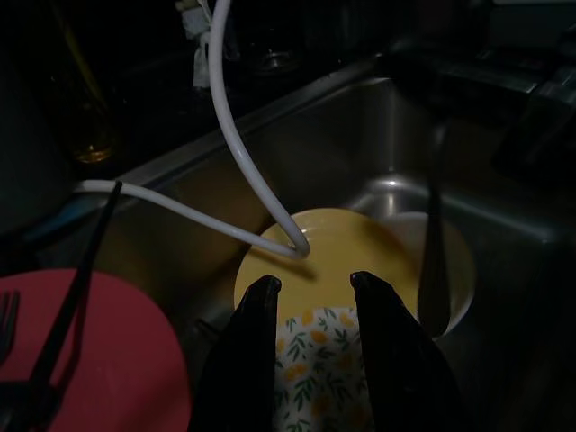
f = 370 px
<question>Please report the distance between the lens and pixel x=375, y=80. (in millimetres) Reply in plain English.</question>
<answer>It's about 499 mm away.</answer>
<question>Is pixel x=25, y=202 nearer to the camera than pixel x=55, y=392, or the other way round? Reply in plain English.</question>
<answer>Pixel x=55, y=392 is closest.</answer>
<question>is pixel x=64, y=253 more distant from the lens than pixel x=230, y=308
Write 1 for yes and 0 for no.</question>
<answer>0</answer>
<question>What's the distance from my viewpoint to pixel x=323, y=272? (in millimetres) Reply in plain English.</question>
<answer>About 433 mm.</answer>
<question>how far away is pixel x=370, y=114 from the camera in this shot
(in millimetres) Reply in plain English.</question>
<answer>The depth is 512 mm.</answer>
